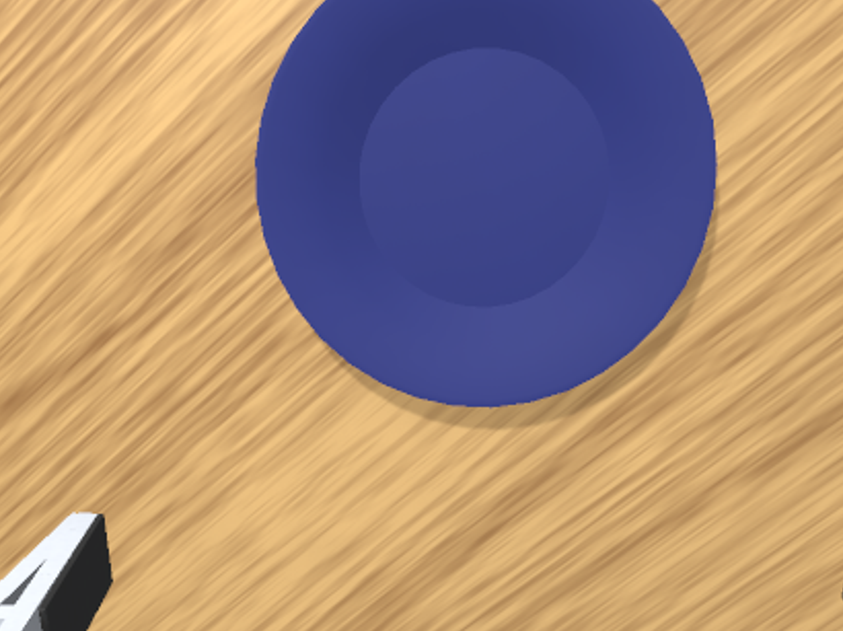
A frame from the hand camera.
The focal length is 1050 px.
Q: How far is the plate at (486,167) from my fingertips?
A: 0.29 meters
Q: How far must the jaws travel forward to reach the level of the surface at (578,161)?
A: 0.29 meters
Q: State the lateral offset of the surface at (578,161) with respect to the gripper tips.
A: right 0.05 meters
